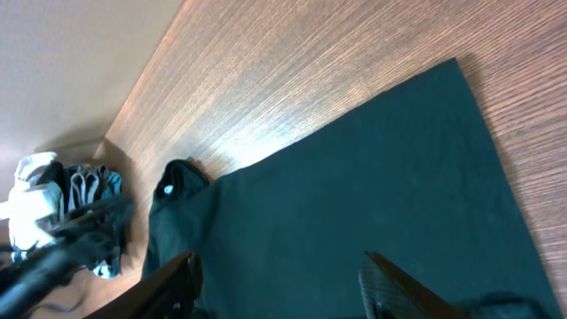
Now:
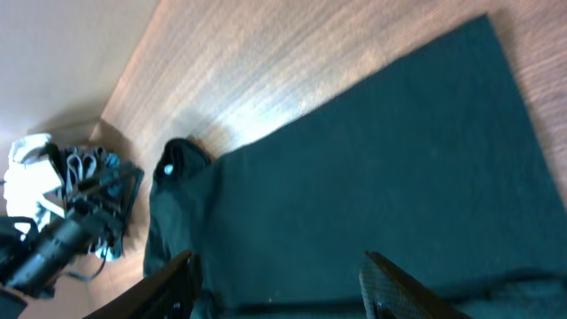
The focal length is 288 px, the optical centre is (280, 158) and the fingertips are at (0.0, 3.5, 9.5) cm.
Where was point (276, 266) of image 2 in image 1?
[272, 287]
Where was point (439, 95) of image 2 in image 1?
[418, 127]
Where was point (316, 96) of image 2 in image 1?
[308, 124]
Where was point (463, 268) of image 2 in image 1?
[444, 290]
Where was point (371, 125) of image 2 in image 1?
[358, 153]
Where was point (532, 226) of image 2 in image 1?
[503, 252]
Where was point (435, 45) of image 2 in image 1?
[413, 82]
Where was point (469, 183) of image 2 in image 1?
[447, 211]
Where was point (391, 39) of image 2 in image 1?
[374, 75]
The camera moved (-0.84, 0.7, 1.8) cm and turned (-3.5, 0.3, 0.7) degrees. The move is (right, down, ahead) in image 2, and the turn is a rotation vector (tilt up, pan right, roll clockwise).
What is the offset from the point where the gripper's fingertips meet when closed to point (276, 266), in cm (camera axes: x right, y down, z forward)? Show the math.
Match in image 1: (272, 287)
Lens distortion: small
Corrected for the turn = (272, 287) rotated by (3.5, -0.3, -0.7) degrees = (272, 267)
Parallax in x = 272 − 276 = -4 px, too small to triangulate
Depth ≈ 34.6 cm
Right of the camera = (x − centre x) × depth ÷ focal length = (276 − 280) × 34.6 ÷ 288 = -0.5 cm
Down from the camera = (y − centre y) × depth ÷ focal length = (266 − 158) × 34.6 ÷ 288 = 13.0 cm
Offset = (right, down, depth) − fingertips = (-0.5, 13.0, 34.6) − (0.0, 3.5, 9.5) = (-0.5, 9.5, 25.1) cm
Between the fingers? no
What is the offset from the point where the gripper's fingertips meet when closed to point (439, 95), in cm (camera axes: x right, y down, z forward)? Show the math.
Match in image 1: (418, 127)
Lens distortion: small
Corrected for the turn = (418, 127) rotated by (3.5, -0.3, -0.7) degrees = (417, 107)
Parallax in x = 417 − 439 = -22 px
Pixels from centre = 417 − 280 = 137 px
Depth = (focal length × move right − pixels from centre × move ahead) ÷ parallax = (288 × (-0.84) − 137 × 1.8) ÷ (-22) = (-241.92 − 246.6) ÷ (-22) = -488.52 ÷ (-22) = 22.2 cm
Right of the camera ≈ 12.4 cm
Down from the camera ≈ -4.9 cm
Offset = (right, down, depth) − fingertips = (12.4, -4.9, 22.2) − (0.0, 3.5, 9.5) = (12.4, -8.4, 12.7) cm
Between the fingers? no
